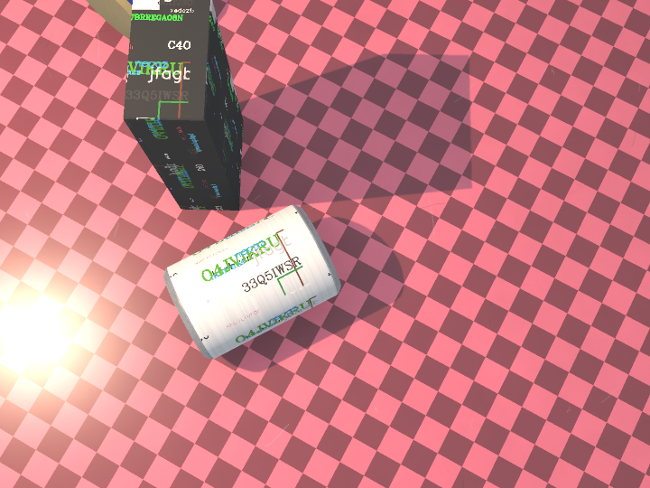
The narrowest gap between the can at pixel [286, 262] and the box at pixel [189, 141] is 2.6 centimeters.
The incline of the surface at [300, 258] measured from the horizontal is 13 degrees.
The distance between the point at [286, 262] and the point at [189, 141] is 11.5 centimeters.
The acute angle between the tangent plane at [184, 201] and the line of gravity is 0 degrees.
